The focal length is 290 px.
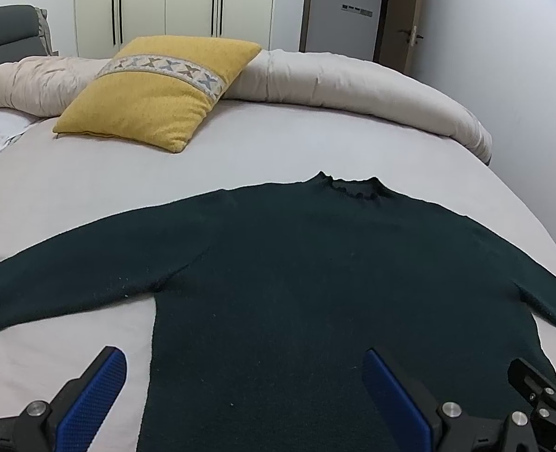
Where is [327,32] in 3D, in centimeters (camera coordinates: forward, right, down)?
(270.5, 62.8, -222.2)

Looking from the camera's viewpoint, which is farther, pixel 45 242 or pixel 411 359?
pixel 45 242

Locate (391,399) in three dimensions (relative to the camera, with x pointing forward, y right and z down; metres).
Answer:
(0.081, 0.042, 0.058)

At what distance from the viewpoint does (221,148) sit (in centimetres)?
50.3

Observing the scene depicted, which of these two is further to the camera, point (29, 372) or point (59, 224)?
point (59, 224)

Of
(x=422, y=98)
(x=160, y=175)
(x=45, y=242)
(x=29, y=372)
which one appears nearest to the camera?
(x=29, y=372)

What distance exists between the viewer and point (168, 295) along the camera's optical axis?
23.8 centimetres

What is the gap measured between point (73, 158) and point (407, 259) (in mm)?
601

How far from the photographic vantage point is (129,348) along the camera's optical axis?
0.195 metres

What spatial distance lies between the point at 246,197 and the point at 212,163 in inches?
5.10

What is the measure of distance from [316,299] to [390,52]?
8.701ft

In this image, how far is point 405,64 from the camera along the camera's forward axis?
180.5cm

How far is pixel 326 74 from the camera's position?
2.321ft

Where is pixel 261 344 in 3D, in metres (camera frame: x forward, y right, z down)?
(0.213, -0.012, 0.093)

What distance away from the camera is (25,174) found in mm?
406

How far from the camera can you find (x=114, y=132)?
1.672ft

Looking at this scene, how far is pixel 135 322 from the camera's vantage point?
215 mm

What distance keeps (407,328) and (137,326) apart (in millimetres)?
247

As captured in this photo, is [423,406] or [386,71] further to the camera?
[386,71]

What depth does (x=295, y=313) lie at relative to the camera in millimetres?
240

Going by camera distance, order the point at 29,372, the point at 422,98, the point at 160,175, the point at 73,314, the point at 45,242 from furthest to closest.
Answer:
the point at 422,98 > the point at 160,175 > the point at 45,242 > the point at 73,314 > the point at 29,372

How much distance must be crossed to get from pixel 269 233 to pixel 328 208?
0.100 metres

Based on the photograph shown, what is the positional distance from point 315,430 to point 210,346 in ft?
0.343
